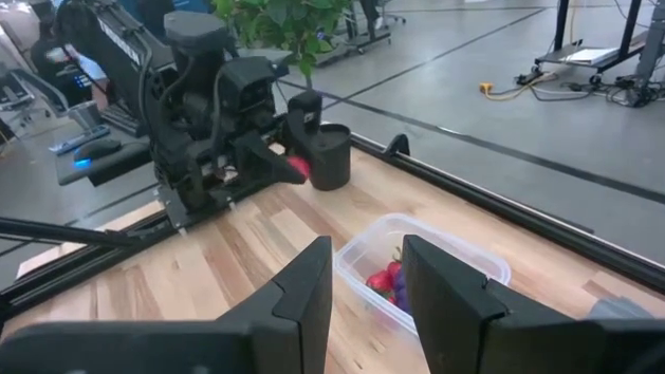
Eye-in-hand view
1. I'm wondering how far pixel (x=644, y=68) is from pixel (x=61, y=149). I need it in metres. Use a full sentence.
A straight line from pixel (x=61, y=149) to pixel (x=644, y=68) would be 3.39 m long.
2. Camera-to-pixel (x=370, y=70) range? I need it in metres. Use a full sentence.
By my estimate, pixel (x=370, y=70) is 4.30 m from the camera.
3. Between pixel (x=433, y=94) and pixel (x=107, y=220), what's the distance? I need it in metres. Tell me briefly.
From pixel (x=433, y=94) to pixel (x=107, y=220) it is 2.95 m.
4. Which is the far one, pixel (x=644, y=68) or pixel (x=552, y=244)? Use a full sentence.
In terms of distance to the camera, between pixel (x=644, y=68) and pixel (x=552, y=244) the larger belongs to pixel (x=644, y=68).
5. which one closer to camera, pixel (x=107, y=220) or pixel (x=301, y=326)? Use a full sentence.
When pixel (x=107, y=220) and pixel (x=301, y=326) are compared by distance to the camera, the closer is pixel (x=301, y=326).
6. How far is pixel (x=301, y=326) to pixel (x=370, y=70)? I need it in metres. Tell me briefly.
Going straight from pixel (x=301, y=326) to pixel (x=370, y=70) covers 4.52 m.
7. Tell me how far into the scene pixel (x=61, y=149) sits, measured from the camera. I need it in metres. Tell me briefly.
Pixel (x=61, y=149) has a depth from the camera of 1.04 m.
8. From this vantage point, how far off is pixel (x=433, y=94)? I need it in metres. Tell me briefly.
Along the camera's viewing axis, pixel (x=433, y=94) is 3.25 m out.
